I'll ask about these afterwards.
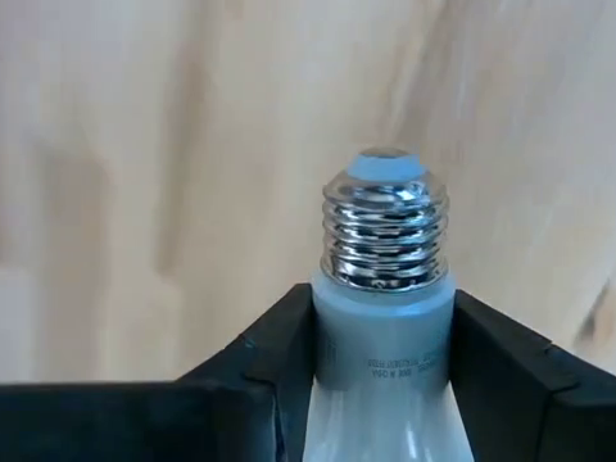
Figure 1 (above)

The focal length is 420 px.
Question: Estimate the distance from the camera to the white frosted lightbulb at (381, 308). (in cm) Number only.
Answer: 8.1

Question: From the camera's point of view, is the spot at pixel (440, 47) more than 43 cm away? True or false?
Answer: false

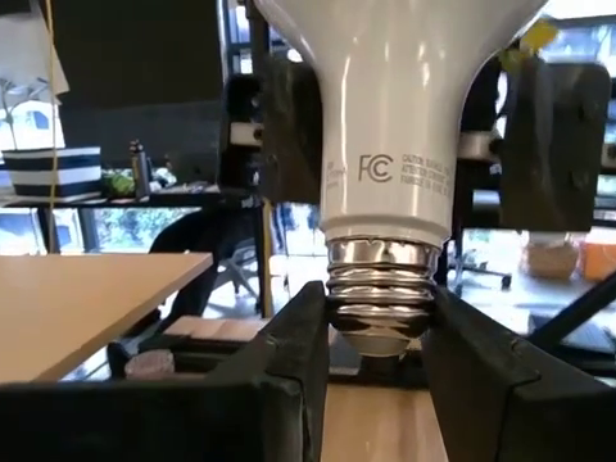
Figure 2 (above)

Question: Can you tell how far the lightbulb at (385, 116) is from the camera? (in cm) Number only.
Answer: 9.8

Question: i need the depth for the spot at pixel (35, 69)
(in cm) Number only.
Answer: 335.9

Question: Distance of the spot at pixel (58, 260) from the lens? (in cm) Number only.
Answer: 101.4

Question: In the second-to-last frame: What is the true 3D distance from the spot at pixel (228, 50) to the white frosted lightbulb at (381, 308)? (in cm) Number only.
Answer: 18.5

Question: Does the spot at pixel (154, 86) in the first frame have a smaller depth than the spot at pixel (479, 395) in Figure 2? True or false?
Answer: false

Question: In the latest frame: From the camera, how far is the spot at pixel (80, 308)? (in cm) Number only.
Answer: 71.8

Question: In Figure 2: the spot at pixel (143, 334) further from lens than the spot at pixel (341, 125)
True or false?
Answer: true

